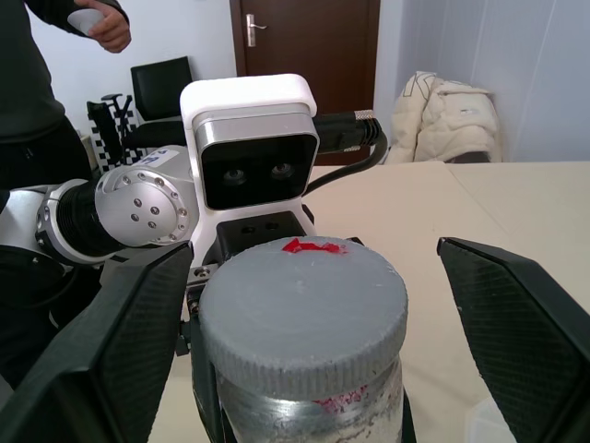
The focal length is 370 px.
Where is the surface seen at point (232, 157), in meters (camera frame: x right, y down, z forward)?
(-0.018, -0.019, 0.121)

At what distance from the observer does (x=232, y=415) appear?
0.08 m

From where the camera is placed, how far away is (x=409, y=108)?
1097 millimetres

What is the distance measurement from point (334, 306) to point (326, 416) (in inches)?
0.83

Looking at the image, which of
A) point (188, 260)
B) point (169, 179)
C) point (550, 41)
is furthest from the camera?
point (550, 41)

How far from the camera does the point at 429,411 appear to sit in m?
0.26

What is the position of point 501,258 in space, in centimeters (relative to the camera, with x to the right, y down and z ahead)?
(4.5, 0.9, 7.7)

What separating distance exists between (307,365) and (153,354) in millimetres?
31

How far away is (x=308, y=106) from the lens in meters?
0.13

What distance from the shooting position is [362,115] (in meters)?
0.15

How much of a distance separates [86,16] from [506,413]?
89.7cm

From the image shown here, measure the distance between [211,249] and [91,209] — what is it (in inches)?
5.21

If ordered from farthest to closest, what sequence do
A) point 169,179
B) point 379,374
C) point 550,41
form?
1. point 550,41
2. point 169,179
3. point 379,374

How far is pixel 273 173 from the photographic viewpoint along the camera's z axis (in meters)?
0.13

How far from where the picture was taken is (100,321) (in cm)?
6.1

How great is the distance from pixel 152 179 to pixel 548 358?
8.20 inches

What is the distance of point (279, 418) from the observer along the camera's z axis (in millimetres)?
71

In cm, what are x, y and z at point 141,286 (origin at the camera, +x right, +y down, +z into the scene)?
(-2.8, 1.3, 6.9)

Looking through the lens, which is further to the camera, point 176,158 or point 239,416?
point 176,158

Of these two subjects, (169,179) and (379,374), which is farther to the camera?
(169,179)

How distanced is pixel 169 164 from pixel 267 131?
132 mm

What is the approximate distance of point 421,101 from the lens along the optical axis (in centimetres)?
107.0

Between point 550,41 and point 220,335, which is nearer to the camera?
point 220,335
